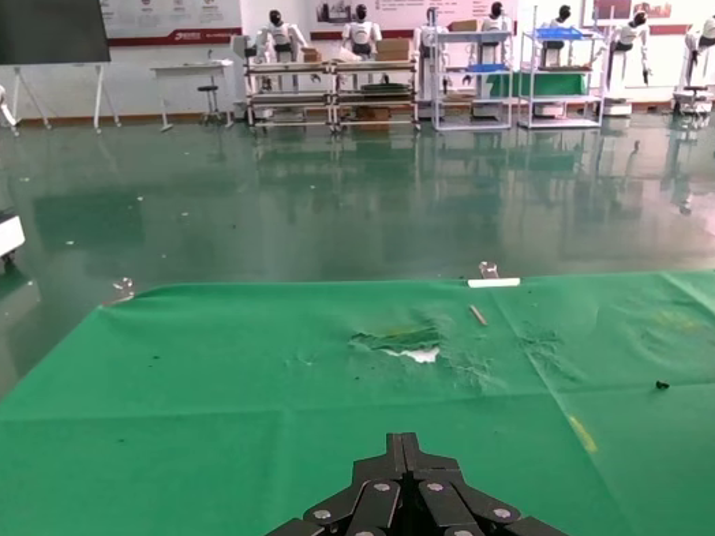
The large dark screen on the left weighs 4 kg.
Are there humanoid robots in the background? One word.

Yes

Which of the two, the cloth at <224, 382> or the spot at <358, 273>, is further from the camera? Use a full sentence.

Seen from the camera, of the cloth at <224, 382> and the spot at <358, 273> the further one is the spot at <358, 273>.

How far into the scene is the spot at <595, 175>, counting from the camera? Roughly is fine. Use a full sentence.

The depth of the spot at <595, 175> is 3.6 m.

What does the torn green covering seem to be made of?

It seems to be made of fabric.

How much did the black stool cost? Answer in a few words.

Can't tell from the photo.

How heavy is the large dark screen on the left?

The large dark screen weighs 4 kg.

